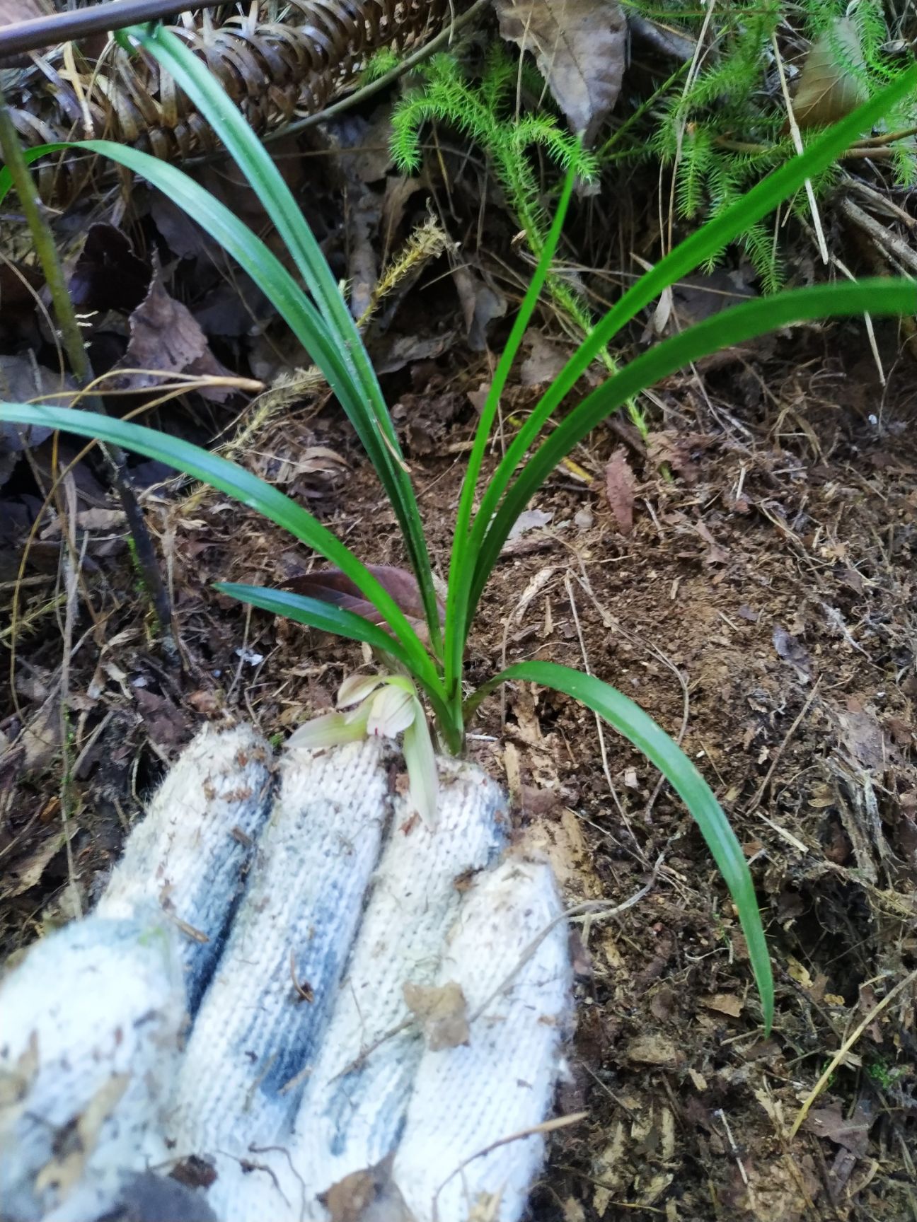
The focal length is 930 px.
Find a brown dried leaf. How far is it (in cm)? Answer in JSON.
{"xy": [359, 605], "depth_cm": 19.8}
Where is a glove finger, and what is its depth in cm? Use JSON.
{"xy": [383, 972], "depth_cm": 17.1}
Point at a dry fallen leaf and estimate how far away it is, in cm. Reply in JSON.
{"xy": [168, 342], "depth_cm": 22.4}
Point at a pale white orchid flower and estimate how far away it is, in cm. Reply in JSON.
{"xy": [385, 723], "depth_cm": 16.9}
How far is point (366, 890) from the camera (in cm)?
18.1
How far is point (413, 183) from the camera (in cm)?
23.5
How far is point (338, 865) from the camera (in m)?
0.177
